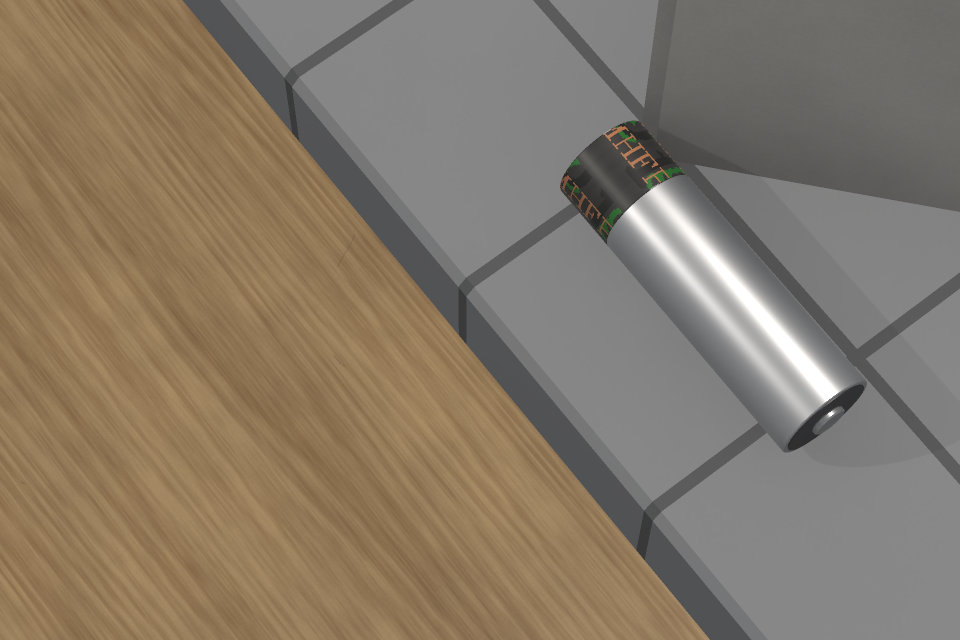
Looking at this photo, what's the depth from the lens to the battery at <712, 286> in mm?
510 millimeters
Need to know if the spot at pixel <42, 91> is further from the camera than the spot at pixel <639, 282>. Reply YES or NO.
YES
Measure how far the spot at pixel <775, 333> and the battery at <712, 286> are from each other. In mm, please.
15 millimeters
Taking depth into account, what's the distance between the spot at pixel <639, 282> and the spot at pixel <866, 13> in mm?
78 millimeters
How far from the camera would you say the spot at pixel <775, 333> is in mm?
506 millimeters
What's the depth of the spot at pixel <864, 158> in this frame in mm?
525 millimeters
